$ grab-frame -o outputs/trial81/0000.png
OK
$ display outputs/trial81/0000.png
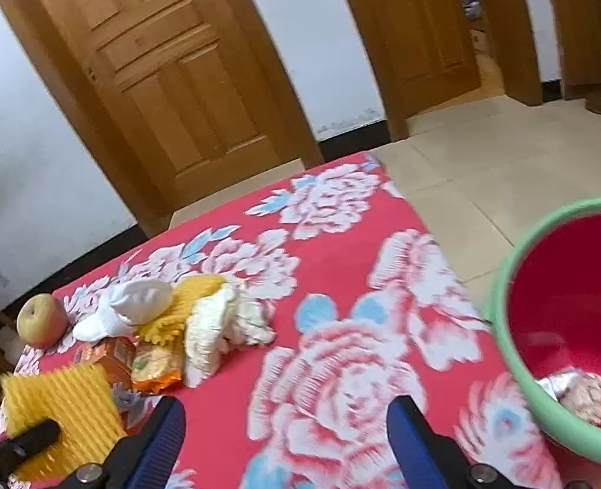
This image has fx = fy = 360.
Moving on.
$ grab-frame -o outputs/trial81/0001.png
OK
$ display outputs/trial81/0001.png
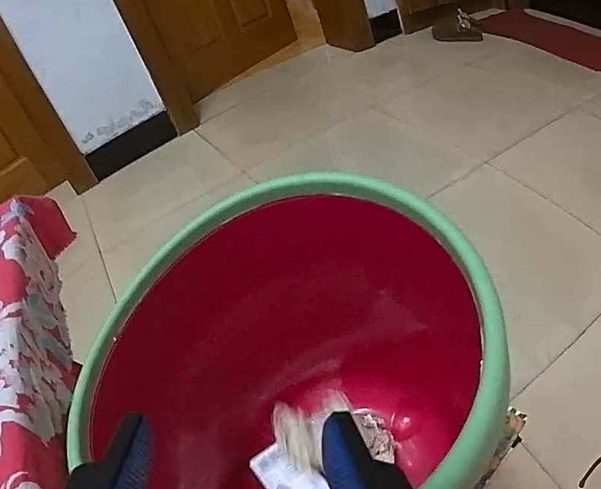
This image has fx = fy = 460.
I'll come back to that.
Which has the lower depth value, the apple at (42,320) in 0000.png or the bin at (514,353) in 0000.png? bin
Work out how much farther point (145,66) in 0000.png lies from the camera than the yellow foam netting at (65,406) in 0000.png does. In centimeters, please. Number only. 132.8
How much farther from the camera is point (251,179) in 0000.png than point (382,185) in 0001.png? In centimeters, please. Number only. 163.9
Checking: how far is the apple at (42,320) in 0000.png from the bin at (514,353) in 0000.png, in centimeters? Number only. 48.0
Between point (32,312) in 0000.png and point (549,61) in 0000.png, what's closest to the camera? point (32,312) in 0000.png
